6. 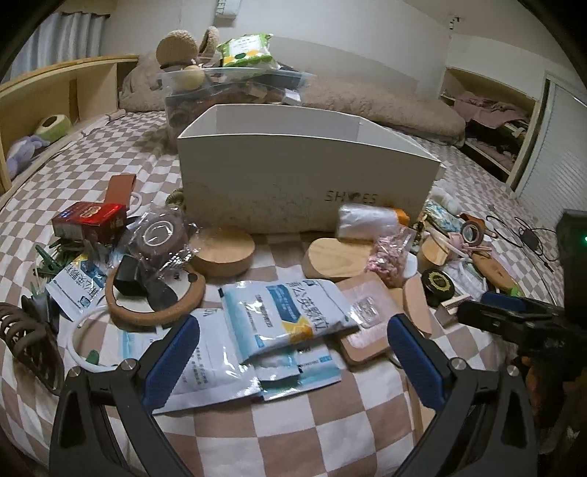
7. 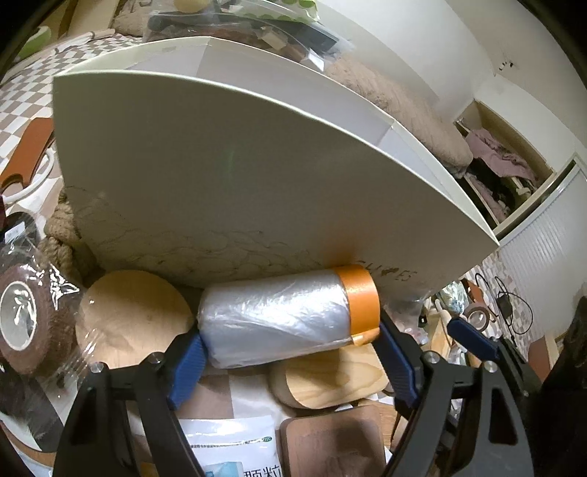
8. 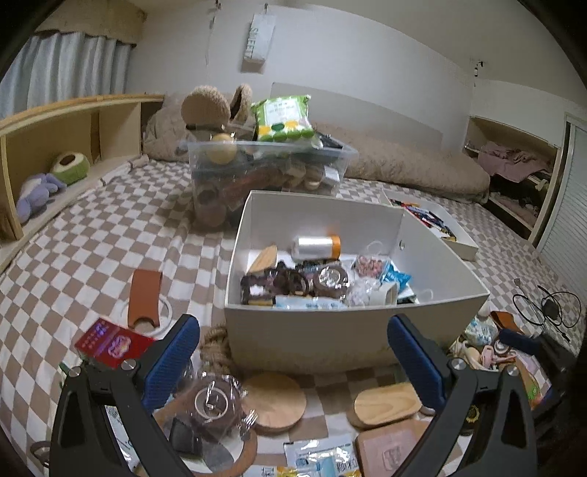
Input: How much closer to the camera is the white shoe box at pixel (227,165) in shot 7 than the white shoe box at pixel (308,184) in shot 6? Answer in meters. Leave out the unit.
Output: 0.161
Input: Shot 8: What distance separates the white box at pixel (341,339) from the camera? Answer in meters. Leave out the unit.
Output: 0.193
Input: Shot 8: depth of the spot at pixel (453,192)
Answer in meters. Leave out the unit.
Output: 0.990
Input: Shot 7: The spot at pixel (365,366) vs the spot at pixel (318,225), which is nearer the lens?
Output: spot at pixel (318,225)
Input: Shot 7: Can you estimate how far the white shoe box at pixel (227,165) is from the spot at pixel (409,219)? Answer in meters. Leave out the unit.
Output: 0.085
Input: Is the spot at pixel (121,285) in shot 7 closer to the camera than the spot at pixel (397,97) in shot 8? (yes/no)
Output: yes
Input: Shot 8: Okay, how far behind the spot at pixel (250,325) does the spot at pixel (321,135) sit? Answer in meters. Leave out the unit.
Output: 0.322
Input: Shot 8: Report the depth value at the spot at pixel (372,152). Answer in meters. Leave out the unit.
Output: 0.923
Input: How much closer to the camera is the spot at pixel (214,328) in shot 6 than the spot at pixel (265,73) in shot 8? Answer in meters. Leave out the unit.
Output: 0.766
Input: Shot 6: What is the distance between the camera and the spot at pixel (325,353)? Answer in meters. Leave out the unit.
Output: 0.155
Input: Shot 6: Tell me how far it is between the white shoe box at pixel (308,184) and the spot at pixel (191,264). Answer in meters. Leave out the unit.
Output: 0.142
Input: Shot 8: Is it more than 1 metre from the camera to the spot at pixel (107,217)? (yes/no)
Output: no
